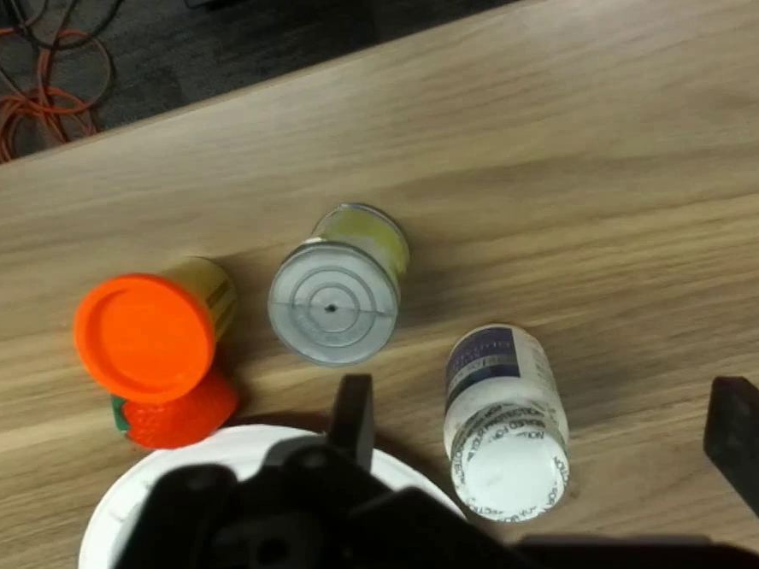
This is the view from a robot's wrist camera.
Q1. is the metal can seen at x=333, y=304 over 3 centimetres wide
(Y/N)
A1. Y

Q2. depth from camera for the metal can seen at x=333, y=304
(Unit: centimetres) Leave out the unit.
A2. 21.5

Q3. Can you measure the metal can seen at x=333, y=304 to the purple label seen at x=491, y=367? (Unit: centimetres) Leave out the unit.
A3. 6.6

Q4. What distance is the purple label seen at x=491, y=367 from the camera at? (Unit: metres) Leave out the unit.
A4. 0.240

